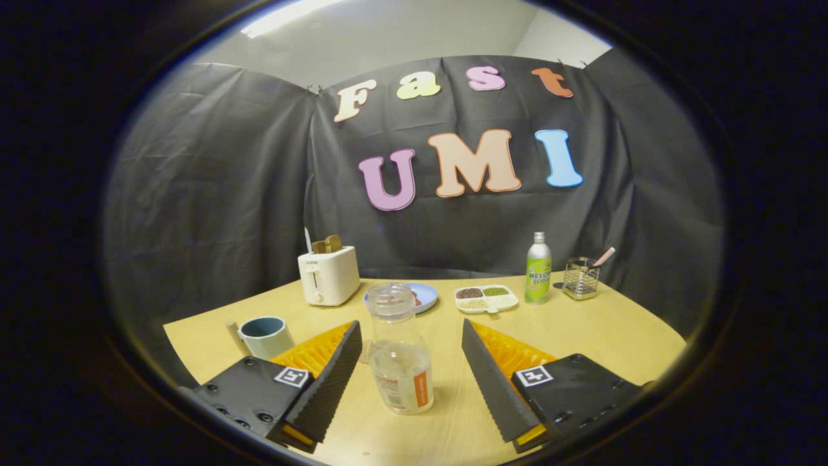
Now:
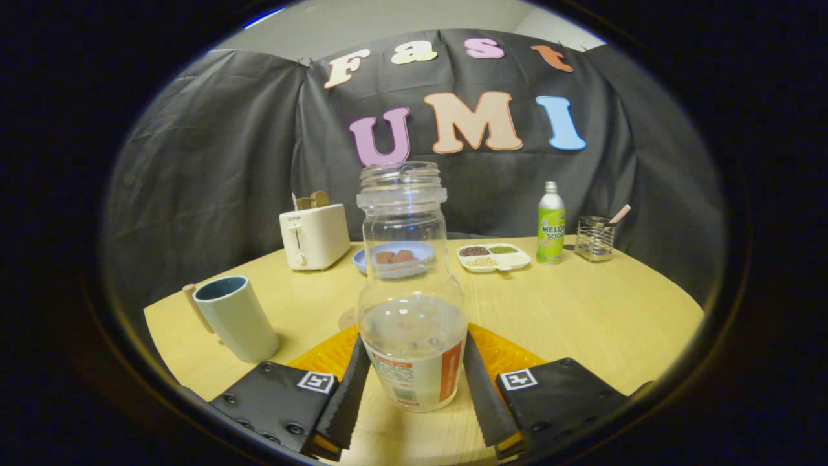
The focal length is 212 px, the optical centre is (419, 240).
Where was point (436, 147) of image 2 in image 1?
[439, 191]
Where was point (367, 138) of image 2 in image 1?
[375, 179]
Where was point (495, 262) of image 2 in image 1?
[486, 304]
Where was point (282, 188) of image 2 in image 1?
[296, 221]
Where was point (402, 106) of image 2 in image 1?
[408, 147]
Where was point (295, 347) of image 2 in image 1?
hidden
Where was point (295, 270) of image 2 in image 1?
[312, 305]
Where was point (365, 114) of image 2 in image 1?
[373, 154]
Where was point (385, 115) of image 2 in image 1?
[392, 156]
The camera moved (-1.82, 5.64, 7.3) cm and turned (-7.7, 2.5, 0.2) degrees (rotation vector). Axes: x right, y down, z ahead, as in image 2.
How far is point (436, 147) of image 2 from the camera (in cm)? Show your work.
Match in image 1: (439, 191)
Lens distortion: too large to triangulate
Depth by eye ≈ 73.6 cm
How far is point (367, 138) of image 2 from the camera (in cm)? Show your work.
Match in image 1: (375, 179)
Lens distortion: too large to triangulate
Depth by eye ≈ 81.1 cm
